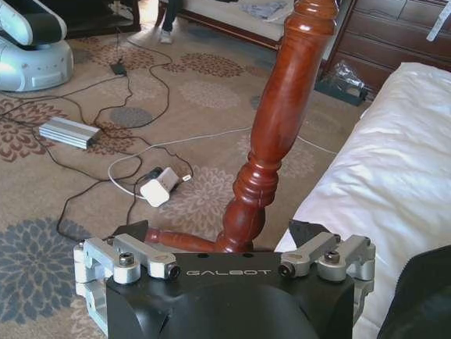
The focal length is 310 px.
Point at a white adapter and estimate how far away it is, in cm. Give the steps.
Pixel: (155, 190)
Edges: (155, 179), (169, 198)
Span in pixels = √((169 − 155)² + (198 − 179)²) = 24 px
True span ≈ 9.3 cm
Depth = focal length × true span ÷ span in pixels = 310 × 9.3 ÷ 24 = 120.1 cm
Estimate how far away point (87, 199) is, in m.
1.22
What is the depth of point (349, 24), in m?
2.70
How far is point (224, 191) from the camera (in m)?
1.41
